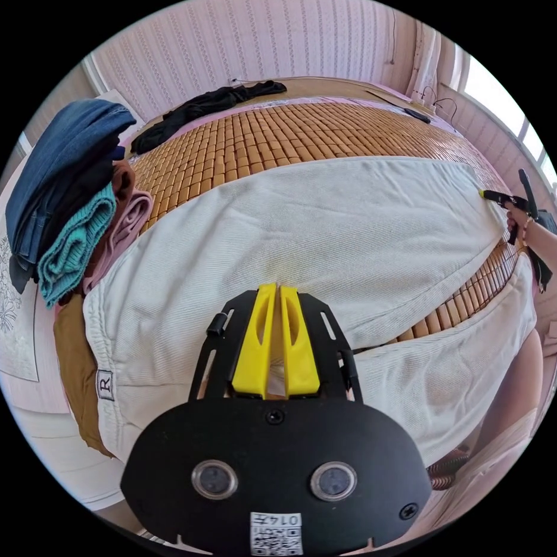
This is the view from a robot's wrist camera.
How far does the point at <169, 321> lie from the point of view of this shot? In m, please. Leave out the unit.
0.141
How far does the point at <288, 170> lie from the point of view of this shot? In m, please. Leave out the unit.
0.236
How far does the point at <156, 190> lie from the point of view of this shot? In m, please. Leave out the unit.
0.292
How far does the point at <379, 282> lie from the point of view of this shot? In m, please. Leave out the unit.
0.161
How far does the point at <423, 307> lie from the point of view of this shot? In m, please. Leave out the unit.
0.147
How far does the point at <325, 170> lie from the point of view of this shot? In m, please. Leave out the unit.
0.237
